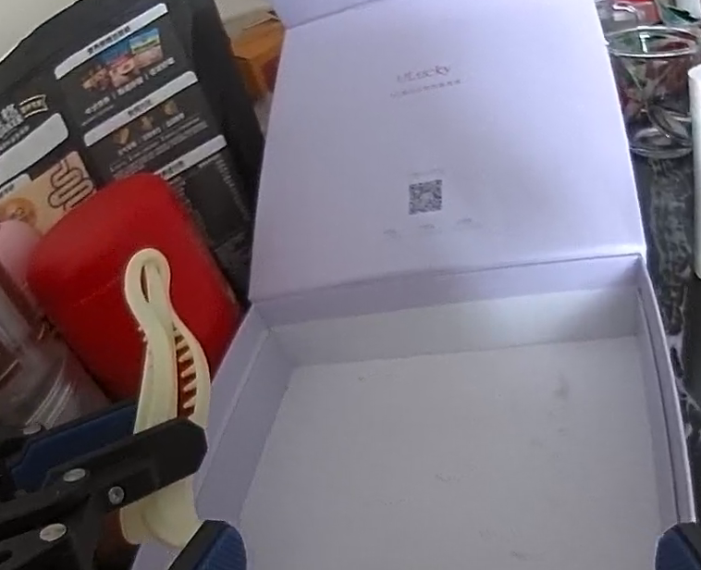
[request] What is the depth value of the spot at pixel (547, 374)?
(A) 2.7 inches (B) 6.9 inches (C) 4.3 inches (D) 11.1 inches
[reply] D
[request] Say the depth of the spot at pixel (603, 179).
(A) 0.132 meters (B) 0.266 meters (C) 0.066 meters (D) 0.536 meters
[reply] B
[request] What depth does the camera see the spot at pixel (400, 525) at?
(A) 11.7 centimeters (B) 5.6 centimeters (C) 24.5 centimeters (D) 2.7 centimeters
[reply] C
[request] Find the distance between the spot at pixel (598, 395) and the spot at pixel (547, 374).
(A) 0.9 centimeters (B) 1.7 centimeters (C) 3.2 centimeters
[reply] C
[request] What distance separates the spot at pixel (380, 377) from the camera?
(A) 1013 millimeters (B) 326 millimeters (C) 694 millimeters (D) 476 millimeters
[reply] B
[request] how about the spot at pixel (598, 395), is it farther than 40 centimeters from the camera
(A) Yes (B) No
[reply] B
